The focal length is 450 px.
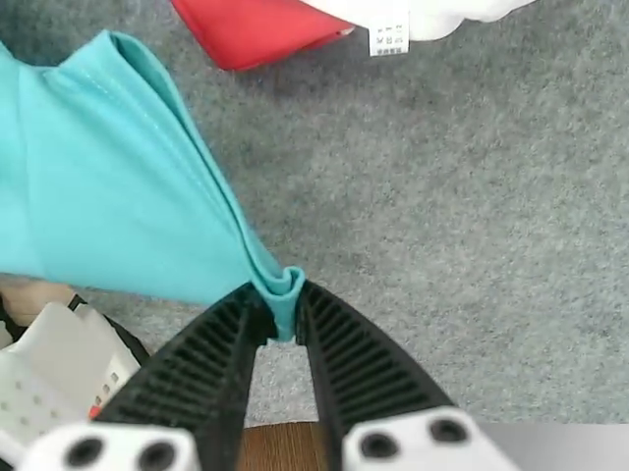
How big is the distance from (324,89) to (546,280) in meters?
0.17

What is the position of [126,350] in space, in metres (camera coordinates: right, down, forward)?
(-0.099, 0.065, 0.244)

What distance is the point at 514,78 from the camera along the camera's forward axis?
8.58 inches

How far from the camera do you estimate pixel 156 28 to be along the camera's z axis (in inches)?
7.53

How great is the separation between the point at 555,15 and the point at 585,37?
0.02m

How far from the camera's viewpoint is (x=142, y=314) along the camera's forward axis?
238mm

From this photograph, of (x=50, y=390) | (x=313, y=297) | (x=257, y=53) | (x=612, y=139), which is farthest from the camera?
(x=612, y=139)

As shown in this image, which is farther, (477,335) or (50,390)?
(477,335)

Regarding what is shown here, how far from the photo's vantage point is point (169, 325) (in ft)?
0.79

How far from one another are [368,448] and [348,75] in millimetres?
173

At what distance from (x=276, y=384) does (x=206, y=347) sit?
0.603ft

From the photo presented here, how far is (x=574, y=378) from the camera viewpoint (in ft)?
0.97

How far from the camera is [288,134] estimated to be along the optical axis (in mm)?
215

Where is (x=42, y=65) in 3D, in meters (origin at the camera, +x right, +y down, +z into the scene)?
(-0.113, -0.071, 0.190)

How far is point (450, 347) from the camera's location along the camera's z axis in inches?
10.76

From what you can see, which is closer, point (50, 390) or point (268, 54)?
point (268, 54)

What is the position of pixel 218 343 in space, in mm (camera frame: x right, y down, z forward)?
(-21, 26, 102)

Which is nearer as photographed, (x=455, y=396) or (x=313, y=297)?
(x=313, y=297)

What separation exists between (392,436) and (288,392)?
0.691 feet

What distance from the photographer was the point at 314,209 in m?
0.23

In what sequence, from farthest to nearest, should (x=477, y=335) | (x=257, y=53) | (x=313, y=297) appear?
1. (x=477, y=335)
2. (x=257, y=53)
3. (x=313, y=297)

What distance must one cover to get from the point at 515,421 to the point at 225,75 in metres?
0.28

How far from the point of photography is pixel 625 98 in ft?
0.75
